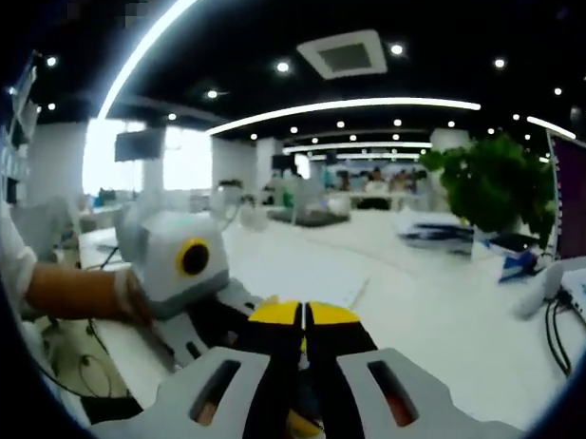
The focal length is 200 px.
Of point 421,124 and point 461,249, nearest the camera position is point 461,249.
Comparing point 394,220 with point 390,144, the nearer to the camera is point 394,220.
Between point 221,145 and point 244,222, the one closer to the camera is point 244,222.
